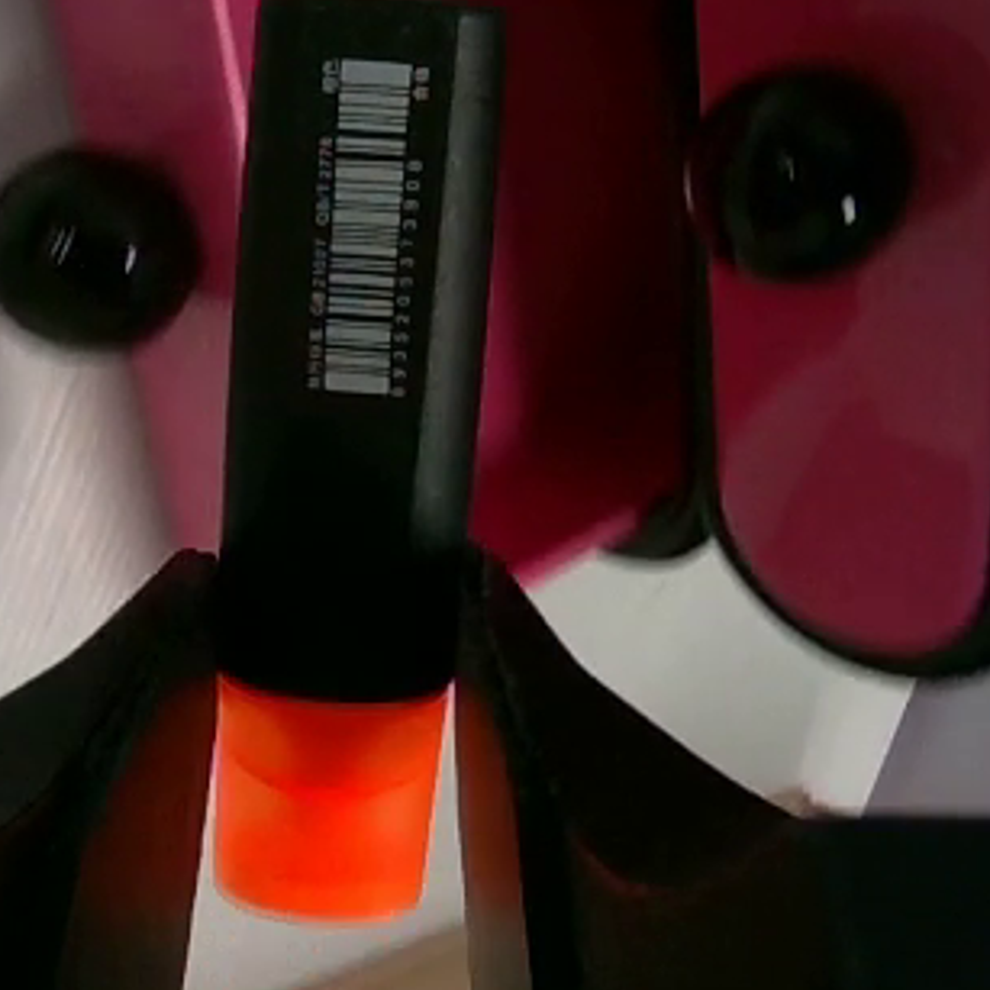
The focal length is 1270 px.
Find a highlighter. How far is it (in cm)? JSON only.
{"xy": [372, 104], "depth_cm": 12.0}
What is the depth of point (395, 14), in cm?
11.8
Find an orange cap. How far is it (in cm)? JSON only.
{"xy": [320, 782], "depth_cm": 13.2}
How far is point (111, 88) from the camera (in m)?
0.181
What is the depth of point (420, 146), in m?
0.121
